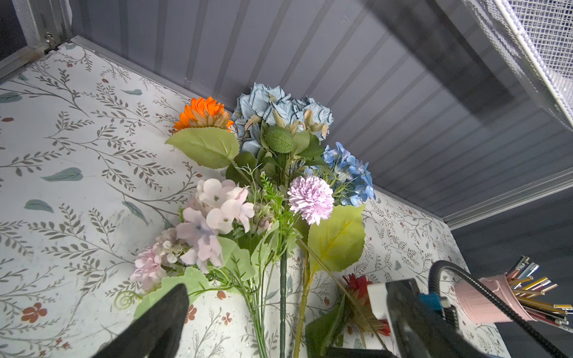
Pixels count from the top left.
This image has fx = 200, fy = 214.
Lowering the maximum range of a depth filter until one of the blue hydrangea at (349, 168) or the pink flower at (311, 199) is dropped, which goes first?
the blue hydrangea

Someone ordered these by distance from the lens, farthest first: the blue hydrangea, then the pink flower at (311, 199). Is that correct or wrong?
correct

